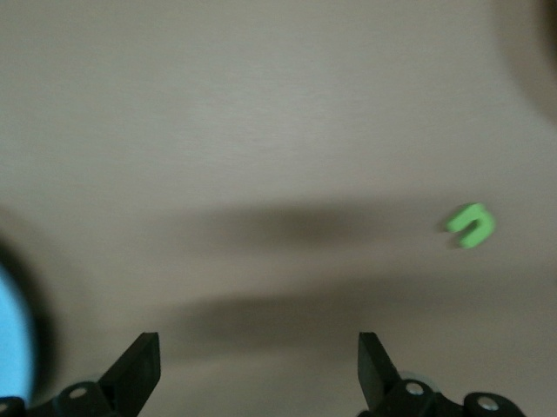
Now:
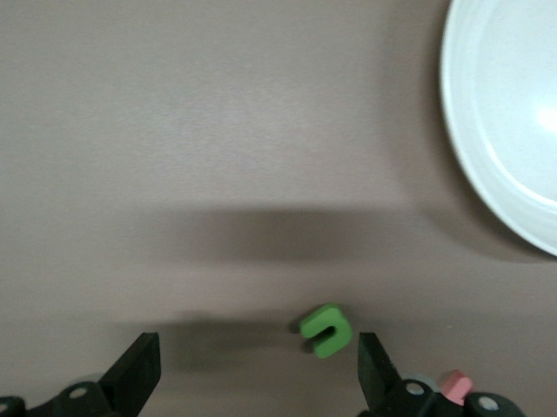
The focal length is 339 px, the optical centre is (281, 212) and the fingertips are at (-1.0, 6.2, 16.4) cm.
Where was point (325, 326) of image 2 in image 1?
[470, 220]
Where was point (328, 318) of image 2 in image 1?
[471, 213]
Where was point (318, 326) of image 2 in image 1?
[464, 220]
